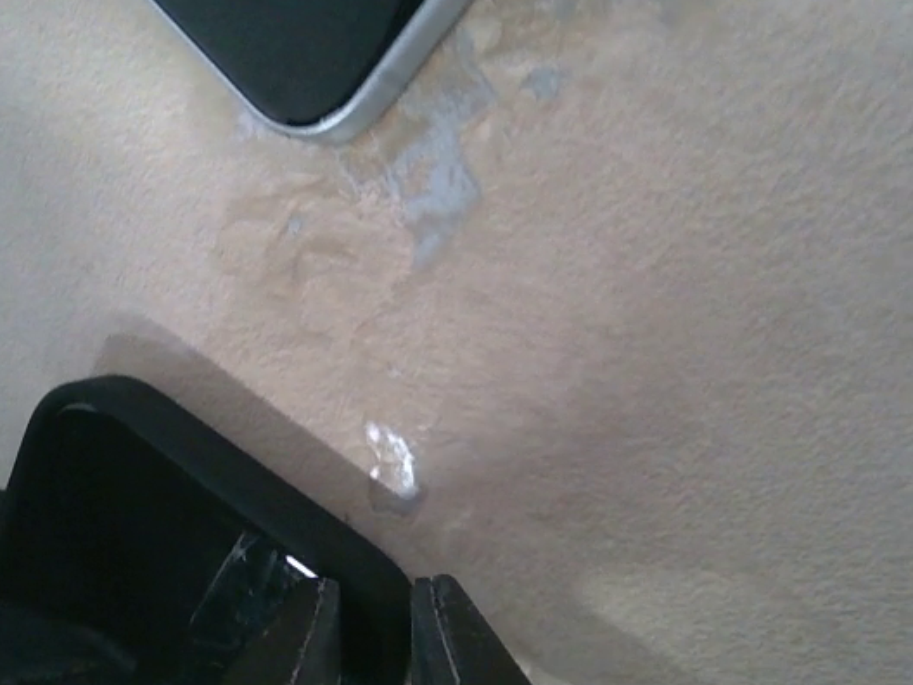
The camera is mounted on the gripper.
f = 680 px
tool tip to the phone along axis:
26 mm
the phone lateral offset from jaws:
left 8 mm
the phone up/down offset (gripper frame):
up 72 mm
